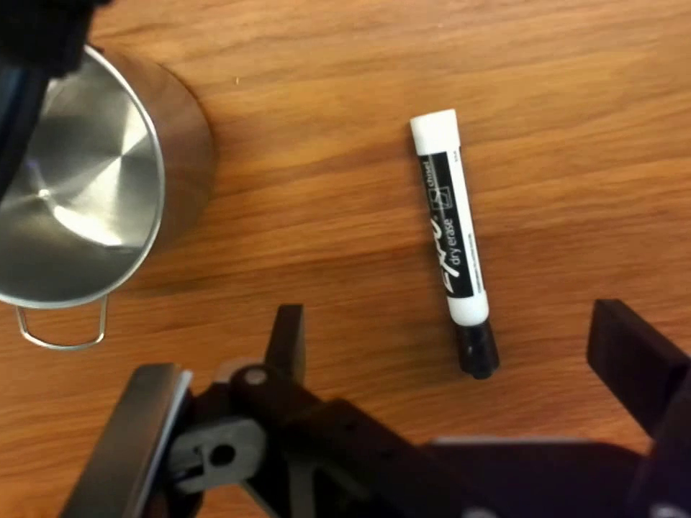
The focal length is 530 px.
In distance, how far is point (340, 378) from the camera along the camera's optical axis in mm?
264

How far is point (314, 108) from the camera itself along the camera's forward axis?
0.230 metres

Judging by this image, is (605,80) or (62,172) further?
(62,172)

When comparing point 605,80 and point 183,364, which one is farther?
point 183,364

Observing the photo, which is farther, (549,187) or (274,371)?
(549,187)

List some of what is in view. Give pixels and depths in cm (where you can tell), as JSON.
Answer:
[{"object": "Expo dry-erase marker", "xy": [450, 234], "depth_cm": 22.1}, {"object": "wood-grain tabletop", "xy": [329, 180], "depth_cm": 23.8}, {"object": "black cap", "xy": [477, 352], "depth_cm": 23.7}, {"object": "wire-handled steel pot", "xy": [78, 190]}]

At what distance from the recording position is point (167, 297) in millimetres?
262

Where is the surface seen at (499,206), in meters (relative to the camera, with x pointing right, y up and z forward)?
(0.068, 0.023, 0.233)

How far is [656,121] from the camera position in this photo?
21.8 centimetres

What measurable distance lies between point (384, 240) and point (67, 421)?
197mm

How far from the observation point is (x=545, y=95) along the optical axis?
0.719 ft

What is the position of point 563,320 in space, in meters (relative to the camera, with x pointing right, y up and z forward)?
(0.102, -0.029, 0.244)

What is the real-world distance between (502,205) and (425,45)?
0.249 feet

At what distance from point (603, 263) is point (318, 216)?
0.429 ft

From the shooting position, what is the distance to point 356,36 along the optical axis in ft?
0.724

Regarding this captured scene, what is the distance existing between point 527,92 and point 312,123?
92 mm

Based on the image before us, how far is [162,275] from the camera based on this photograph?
25.9 centimetres

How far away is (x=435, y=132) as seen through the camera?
211 mm
